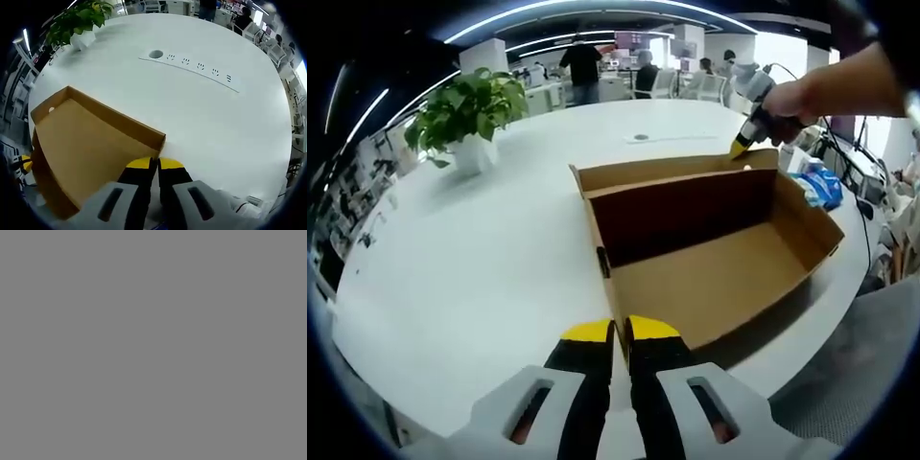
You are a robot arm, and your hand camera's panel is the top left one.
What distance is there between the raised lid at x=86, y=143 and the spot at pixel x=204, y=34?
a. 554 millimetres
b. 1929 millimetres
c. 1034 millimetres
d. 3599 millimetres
a
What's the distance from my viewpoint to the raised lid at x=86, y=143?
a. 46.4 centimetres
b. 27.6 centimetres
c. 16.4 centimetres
c
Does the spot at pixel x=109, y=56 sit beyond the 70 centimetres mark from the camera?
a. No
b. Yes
a
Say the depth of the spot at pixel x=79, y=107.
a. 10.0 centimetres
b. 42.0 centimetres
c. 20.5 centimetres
c
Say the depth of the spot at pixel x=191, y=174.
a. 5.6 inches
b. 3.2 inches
a
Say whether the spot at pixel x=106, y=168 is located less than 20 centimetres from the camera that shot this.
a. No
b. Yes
b
